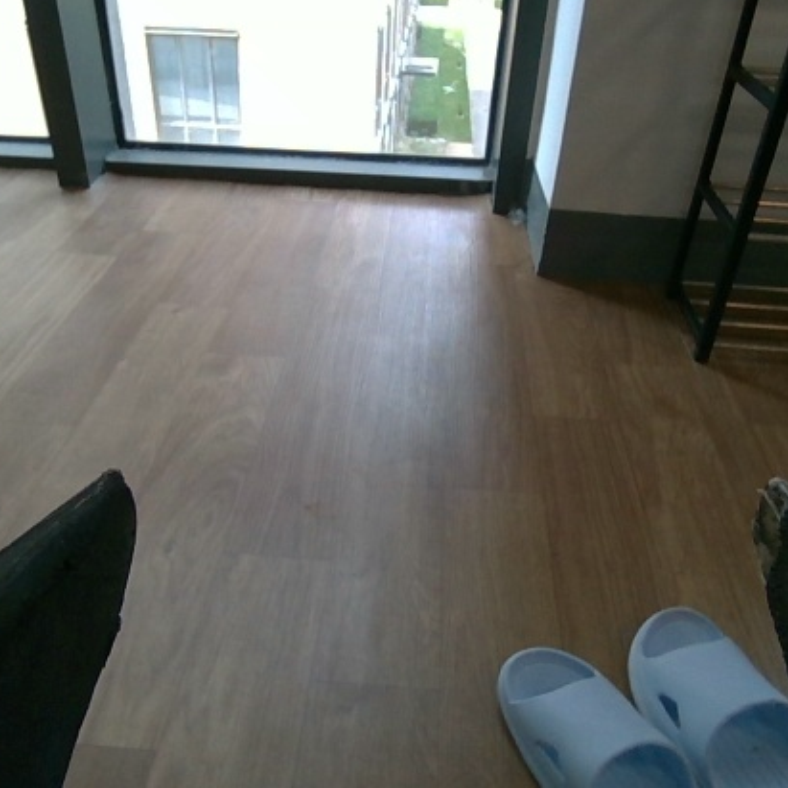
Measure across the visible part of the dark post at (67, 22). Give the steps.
Actual span ≈ 14.4 cm
Edges: (27, 31), (96, 17)
Span in pixels = √((96 − 27)² + (31 − 17)²) = 70 px
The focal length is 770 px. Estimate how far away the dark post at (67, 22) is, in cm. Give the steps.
Depth = focal length × actual span / span in pixels = 770 × 14.4 / 70 = 158.4 cm
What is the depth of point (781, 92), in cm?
83.8
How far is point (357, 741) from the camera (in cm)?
57.5
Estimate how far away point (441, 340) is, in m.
1.052
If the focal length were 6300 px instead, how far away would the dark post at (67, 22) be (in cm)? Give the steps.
Depth = focal length × actual span / span in pixels = 6300 × 14.4 / 70 = 1296.0 cm
